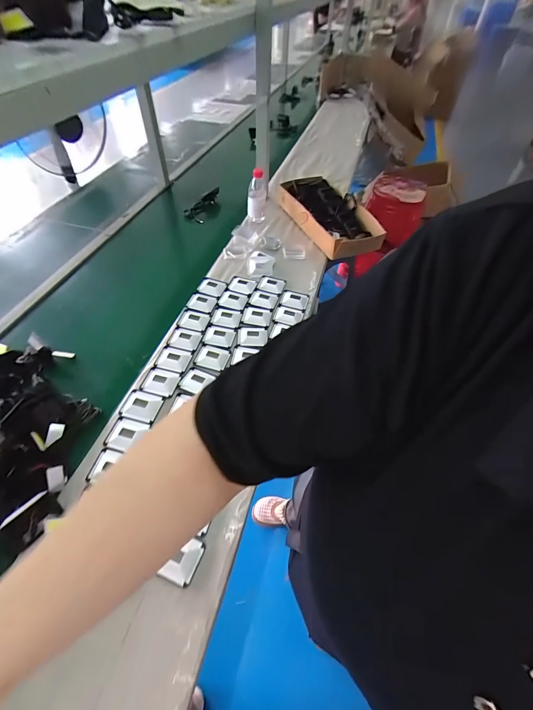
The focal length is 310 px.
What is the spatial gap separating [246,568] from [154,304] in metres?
1.104

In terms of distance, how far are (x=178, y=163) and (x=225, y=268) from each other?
3.473 ft

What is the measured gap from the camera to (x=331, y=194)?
4.058ft

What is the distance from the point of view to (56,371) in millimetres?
800

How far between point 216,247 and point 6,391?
87.6 centimetres

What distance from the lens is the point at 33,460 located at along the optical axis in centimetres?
58.9

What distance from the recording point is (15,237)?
112.7cm

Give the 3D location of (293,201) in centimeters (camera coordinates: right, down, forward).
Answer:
(10.0, -58.8, 119.5)

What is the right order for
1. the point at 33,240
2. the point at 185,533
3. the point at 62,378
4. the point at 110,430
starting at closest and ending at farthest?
the point at 185,533, the point at 110,430, the point at 62,378, the point at 33,240

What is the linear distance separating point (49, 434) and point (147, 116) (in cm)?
108.7

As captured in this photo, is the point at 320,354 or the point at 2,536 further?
the point at 2,536

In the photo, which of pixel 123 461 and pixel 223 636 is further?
pixel 223 636

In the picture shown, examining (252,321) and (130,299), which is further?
(130,299)

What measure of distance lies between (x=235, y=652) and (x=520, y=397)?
1304mm

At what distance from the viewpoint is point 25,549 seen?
1.689 ft

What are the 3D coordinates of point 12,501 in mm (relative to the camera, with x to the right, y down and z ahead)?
(-437, 251, 536)

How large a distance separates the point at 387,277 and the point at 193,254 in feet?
4.040

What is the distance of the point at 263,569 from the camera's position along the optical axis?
3.821 feet

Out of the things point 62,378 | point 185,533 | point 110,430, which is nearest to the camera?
point 185,533

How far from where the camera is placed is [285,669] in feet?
3.347

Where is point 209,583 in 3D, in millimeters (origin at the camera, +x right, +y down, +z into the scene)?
(-92, 367, 504)

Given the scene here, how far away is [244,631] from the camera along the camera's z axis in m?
1.058

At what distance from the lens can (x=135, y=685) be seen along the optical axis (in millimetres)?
436
